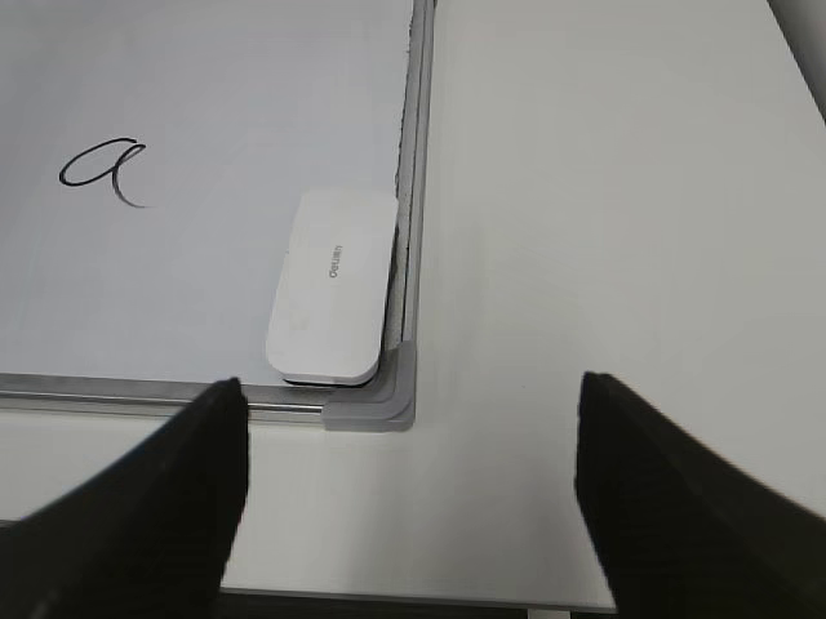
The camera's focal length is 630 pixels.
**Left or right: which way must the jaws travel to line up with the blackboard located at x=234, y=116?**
left

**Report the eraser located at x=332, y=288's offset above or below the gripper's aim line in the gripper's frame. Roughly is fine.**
0.07m down

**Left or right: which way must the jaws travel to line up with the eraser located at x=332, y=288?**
left

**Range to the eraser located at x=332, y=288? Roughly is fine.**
0.35m

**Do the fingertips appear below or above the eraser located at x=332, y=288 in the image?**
below

